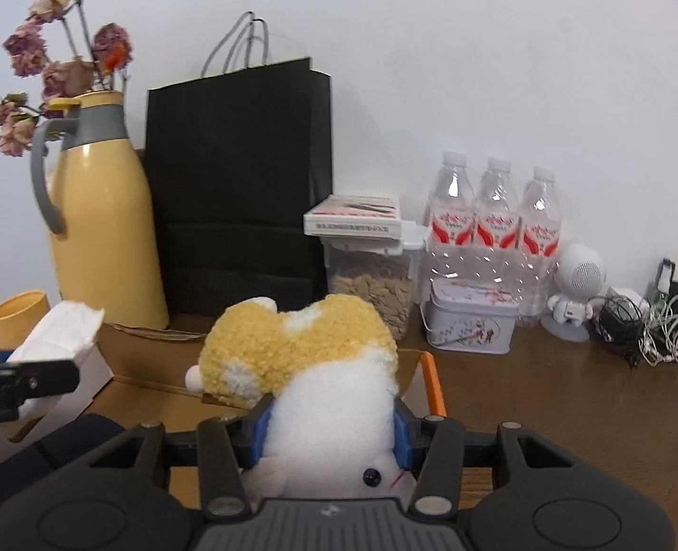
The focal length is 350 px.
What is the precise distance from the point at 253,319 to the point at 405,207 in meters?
0.382

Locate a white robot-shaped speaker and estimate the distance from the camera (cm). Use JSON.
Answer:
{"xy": [575, 285], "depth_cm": 40.5}

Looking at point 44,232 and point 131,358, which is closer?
point 131,358

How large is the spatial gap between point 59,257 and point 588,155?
2.310 ft

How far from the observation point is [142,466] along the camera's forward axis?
6.1 centimetres

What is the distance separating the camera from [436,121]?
0.439m

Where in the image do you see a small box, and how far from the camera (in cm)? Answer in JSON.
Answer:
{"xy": [355, 221], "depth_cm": 35.1}

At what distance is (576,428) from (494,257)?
0.241 m

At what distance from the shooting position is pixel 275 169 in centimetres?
38.7

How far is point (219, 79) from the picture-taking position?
0.375 meters

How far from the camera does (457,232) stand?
431 millimetres

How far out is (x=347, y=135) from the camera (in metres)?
0.470

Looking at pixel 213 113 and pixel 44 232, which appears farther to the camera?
pixel 44 232

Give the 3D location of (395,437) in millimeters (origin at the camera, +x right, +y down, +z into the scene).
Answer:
(18, 51, 102)

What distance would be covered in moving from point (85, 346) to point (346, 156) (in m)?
0.408

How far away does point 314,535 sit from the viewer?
0.144 feet

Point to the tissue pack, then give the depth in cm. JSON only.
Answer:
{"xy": [60, 337], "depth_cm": 16.5}

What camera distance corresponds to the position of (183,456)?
81 millimetres

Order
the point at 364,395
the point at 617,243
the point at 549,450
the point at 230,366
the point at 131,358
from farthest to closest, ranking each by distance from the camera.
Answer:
the point at 617,243 → the point at 131,358 → the point at 230,366 → the point at 364,395 → the point at 549,450

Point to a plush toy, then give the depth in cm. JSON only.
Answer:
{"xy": [312, 370], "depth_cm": 12.4}

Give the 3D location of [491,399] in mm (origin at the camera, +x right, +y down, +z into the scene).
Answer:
(149, 117, 305)

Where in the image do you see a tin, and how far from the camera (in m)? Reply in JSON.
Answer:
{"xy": [471, 318], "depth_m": 0.376}
